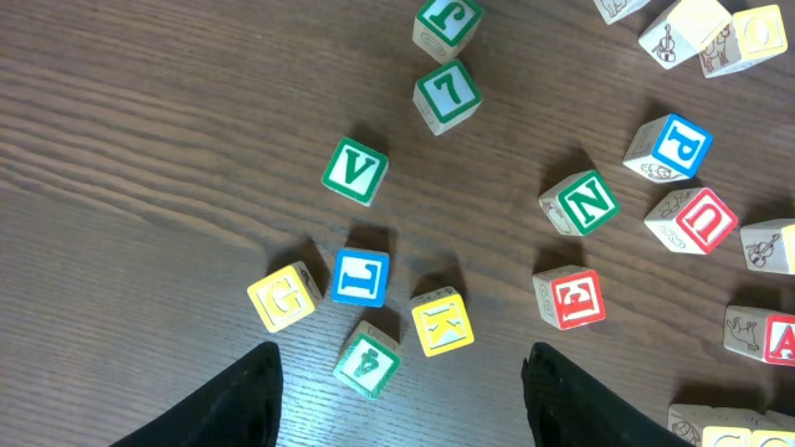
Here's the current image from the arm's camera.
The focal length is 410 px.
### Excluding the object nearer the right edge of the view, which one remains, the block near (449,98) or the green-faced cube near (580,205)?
the block

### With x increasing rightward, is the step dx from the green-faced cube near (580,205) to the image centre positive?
no

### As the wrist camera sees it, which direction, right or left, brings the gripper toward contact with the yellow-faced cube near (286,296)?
left

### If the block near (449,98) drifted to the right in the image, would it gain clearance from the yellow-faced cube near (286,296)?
yes

